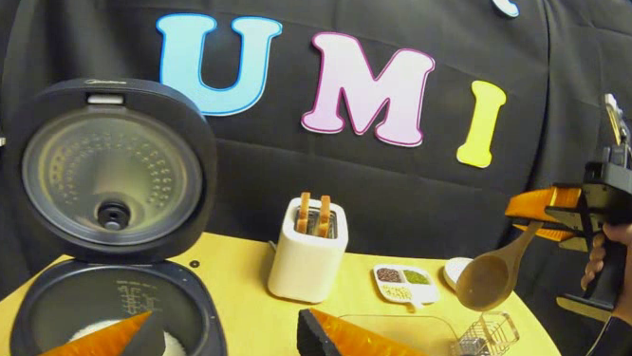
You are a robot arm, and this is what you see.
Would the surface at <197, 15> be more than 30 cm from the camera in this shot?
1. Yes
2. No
1. Yes
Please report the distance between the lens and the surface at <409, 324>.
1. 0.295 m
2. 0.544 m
2. 0.544 m
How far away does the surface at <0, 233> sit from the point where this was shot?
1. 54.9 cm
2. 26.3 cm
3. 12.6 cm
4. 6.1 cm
1. 54.9 cm
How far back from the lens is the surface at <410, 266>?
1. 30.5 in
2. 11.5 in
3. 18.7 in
1. 30.5 in
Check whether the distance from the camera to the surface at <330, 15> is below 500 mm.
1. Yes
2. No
2. No
